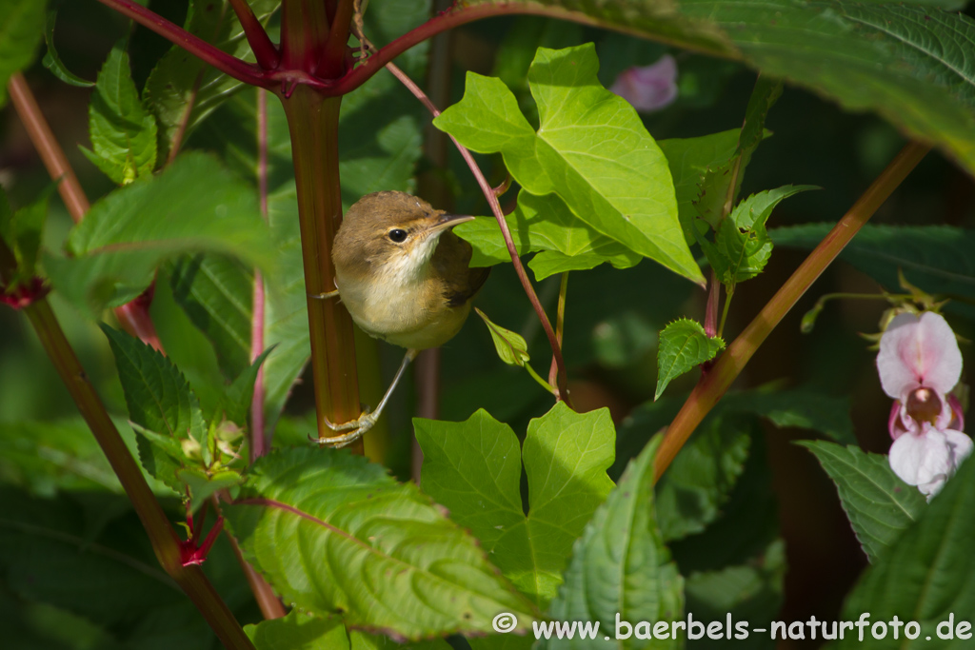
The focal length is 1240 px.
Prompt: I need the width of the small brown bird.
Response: Around 3.7 centimeters

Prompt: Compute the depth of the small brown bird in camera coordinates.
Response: Around 32.8 centimeters

